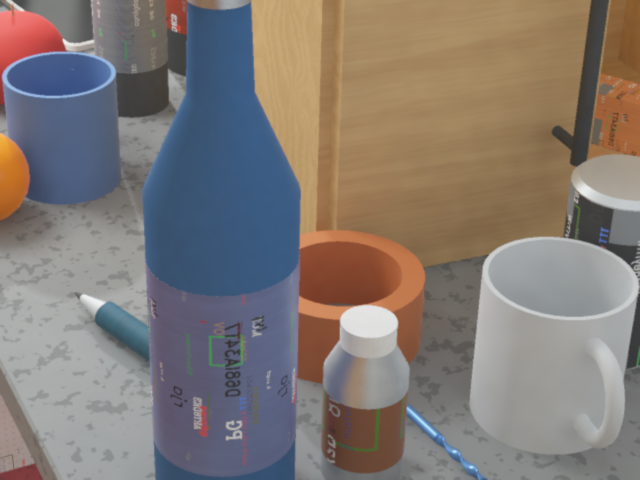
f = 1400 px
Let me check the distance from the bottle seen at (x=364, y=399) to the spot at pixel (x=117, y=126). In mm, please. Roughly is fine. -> approx 392 millimeters
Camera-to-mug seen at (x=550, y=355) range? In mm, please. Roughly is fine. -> The depth is 765 millimeters.
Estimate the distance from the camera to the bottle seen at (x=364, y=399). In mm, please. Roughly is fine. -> Roughly 733 millimeters.
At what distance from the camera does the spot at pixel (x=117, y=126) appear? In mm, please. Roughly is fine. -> I'd say 1042 millimeters.
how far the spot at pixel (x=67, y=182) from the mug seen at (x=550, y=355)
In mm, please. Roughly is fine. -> 417 millimeters
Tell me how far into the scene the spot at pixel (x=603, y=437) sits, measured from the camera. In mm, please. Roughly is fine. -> Approximately 756 millimeters.
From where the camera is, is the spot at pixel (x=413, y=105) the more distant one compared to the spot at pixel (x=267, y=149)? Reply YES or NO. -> YES
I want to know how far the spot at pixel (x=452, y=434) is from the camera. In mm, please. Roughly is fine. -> Its depth is about 813 millimeters.
